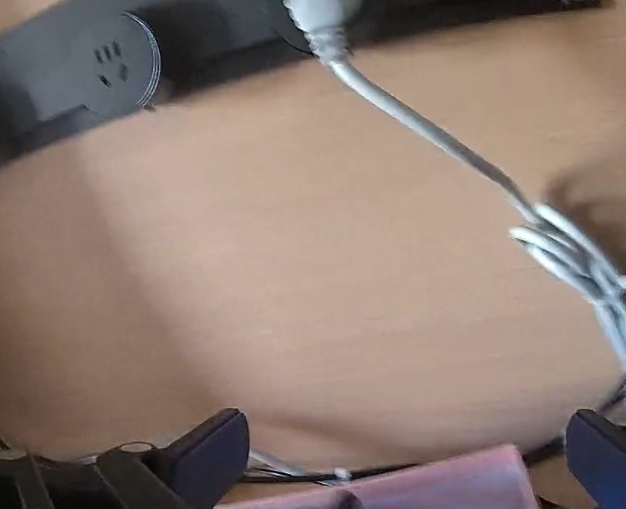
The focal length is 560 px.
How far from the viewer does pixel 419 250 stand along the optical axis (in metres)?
0.299

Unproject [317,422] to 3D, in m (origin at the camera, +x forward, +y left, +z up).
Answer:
(0.358, -0.001, -0.109)

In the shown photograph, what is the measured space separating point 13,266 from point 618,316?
0.394 meters

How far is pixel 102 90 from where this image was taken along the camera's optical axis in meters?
0.282

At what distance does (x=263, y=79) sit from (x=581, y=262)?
18.5cm

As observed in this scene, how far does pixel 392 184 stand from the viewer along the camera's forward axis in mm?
289

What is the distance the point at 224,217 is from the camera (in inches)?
12.60

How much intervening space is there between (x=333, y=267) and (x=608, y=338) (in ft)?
0.526

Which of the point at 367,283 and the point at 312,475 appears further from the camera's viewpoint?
the point at 312,475

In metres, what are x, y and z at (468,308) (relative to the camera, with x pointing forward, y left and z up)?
(0.304, -0.086, -0.030)

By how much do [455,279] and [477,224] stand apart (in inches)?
1.33

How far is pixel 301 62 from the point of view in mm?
277

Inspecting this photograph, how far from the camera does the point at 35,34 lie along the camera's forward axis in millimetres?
288

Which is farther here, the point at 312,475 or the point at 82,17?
the point at 312,475

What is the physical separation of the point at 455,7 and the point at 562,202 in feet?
0.372

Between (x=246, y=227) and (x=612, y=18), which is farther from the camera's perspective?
(x=246, y=227)

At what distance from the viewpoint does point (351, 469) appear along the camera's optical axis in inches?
14.41

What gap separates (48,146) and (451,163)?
9.69 inches

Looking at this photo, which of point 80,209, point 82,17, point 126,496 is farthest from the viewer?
point 80,209

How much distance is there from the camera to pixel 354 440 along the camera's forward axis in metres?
0.357

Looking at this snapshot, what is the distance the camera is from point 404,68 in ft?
0.873

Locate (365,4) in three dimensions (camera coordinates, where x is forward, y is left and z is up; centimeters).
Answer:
(24.3, -2.1, 11.5)

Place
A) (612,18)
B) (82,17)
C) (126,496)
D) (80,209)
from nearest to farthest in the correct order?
1. (126,496)
2. (612,18)
3. (82,17)
4. (80,209)
